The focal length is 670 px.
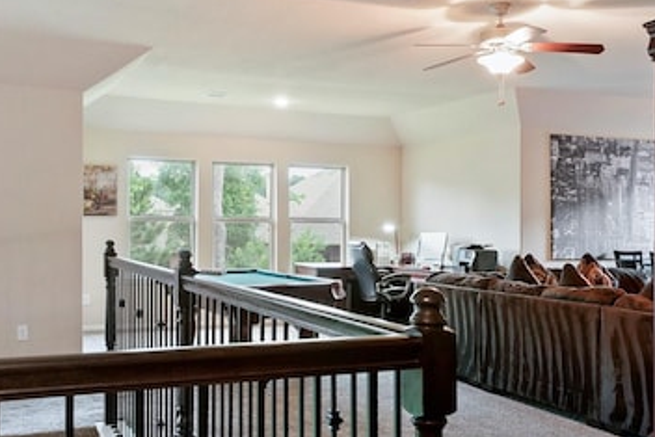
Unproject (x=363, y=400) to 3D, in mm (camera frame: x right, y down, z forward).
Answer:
(251, 1270, 4663)

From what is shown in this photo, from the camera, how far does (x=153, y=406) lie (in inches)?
133

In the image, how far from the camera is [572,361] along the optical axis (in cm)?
424

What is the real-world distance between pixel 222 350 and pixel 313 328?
429 mm

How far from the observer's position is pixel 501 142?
791 cm

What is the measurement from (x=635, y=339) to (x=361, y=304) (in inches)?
141

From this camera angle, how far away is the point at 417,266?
324 inches

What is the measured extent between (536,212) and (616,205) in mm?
1263

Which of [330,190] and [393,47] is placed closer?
[393,47]

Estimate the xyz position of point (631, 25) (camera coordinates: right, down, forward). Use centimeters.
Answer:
(217, -138, 486)

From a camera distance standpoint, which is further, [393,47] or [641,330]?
[393,47]

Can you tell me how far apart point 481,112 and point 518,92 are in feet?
2.31

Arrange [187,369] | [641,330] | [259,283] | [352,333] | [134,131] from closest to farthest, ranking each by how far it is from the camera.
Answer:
1. [187,369]
2. [352,333]
3. [641,330]
4. [259,283]
5. [134,131]

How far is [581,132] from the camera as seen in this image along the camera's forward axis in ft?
26.1

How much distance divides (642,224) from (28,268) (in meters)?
7.10

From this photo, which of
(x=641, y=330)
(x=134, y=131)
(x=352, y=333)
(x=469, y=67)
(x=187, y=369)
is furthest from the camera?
(x=134, y=131)

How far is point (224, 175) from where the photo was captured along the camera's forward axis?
8.57m

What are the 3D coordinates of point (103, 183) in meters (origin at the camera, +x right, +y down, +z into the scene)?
(-2.61, -0.41, 7.77)

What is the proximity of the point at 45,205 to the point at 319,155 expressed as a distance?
4.41 meters

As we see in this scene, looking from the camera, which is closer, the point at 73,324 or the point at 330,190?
the point at 73,324

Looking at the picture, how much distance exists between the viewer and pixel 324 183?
922 centimetres

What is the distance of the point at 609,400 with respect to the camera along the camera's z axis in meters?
3.95

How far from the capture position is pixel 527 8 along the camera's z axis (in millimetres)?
4417
